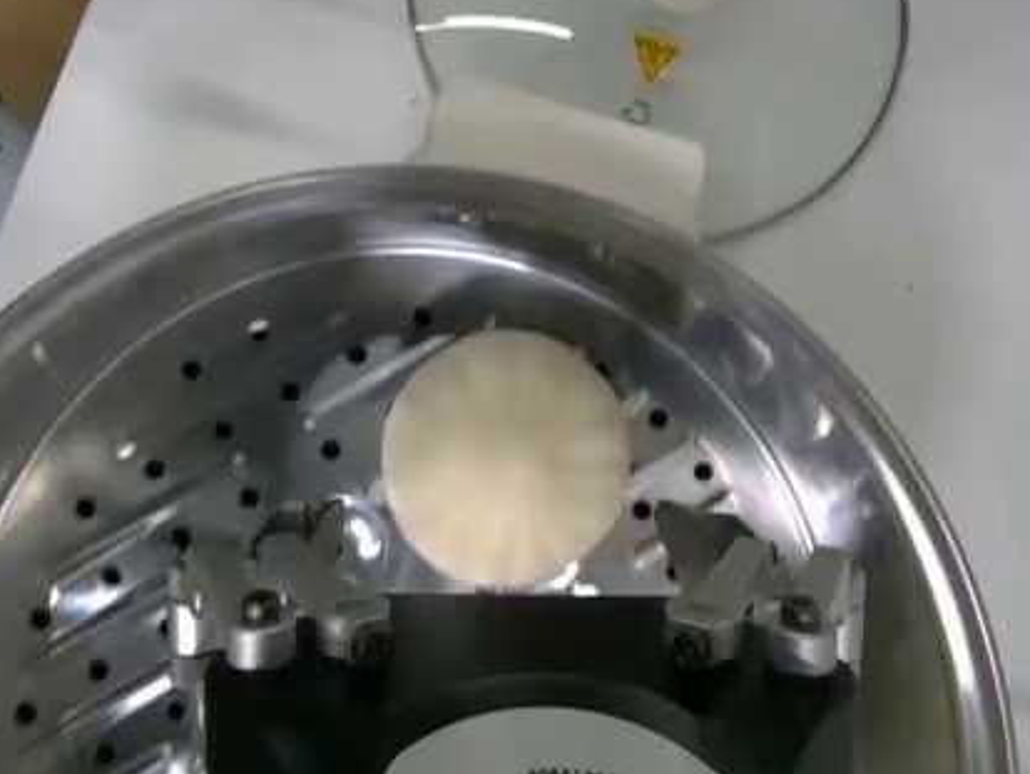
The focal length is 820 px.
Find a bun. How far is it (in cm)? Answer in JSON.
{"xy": [503, 456], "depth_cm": 22.0}
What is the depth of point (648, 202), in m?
0.234
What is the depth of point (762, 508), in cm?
27.1
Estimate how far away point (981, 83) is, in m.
0.467
